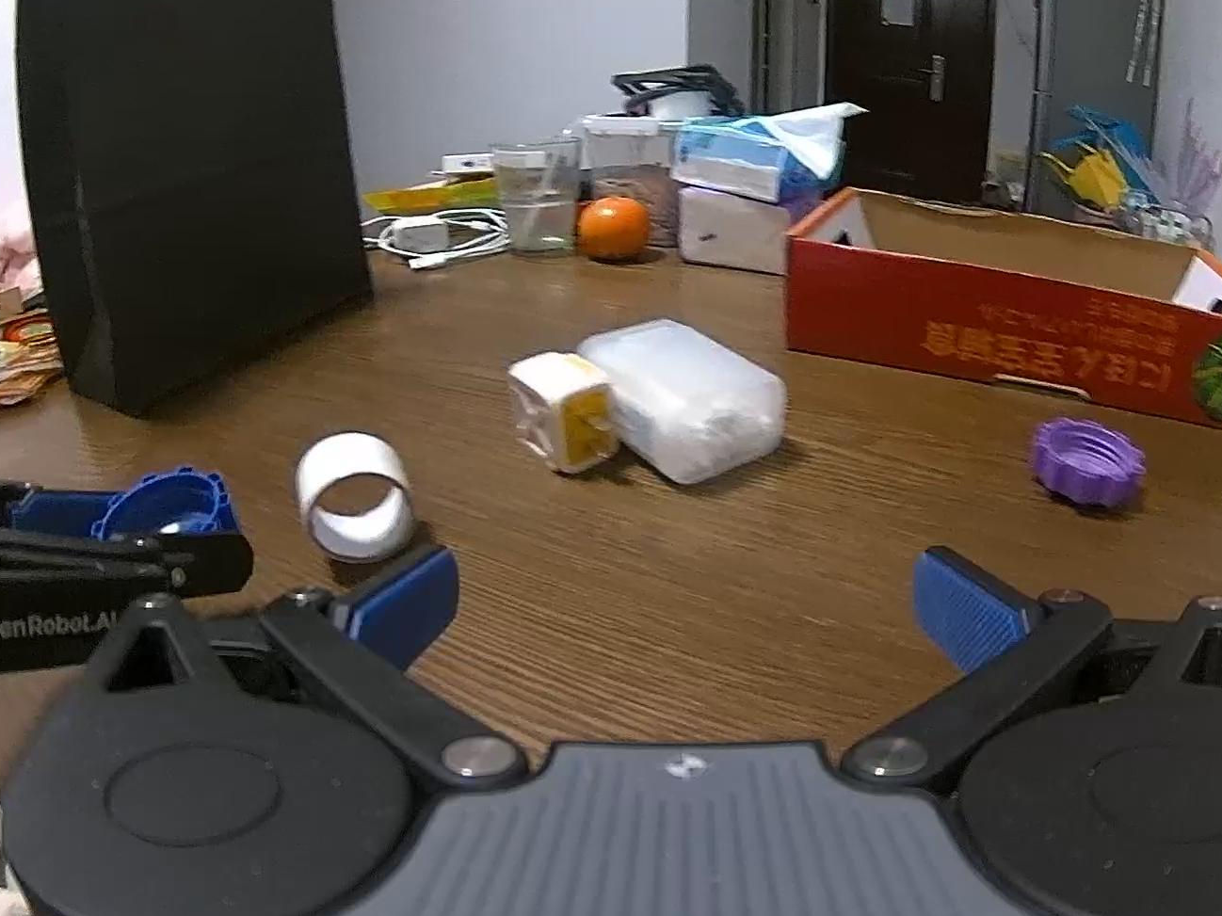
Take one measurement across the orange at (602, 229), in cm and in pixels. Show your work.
Actual size ~ 6.4 cm
Edge pixels: (577, 229), (649, 229)
Apparent size = 649 - 577 = 72 px
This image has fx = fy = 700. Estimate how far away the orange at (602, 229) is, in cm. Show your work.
Distance from the camera = focal length * actual size / apparent size = 700 * 6.4 / 72 = 62.2 cm
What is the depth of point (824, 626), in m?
0.222
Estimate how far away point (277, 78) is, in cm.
41.5
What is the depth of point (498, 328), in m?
0.471
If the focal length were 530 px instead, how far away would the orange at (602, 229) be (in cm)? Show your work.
Distance from the camera = focal length * actual size / apparent size = 530 * 6.4 / 72 = 47.1 cm
